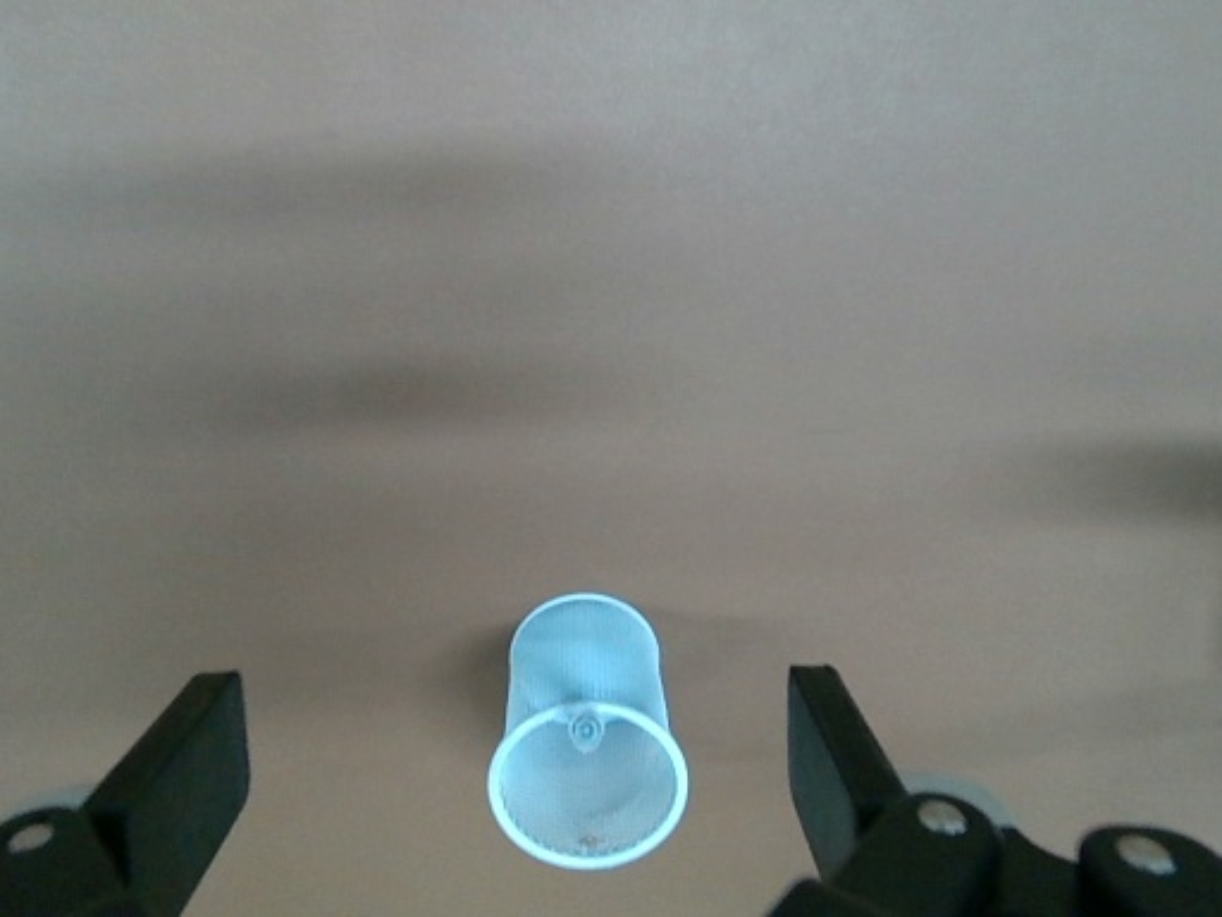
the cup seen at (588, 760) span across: 0.07 m
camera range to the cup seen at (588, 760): 0.49 m
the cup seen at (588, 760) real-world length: 0.13 m
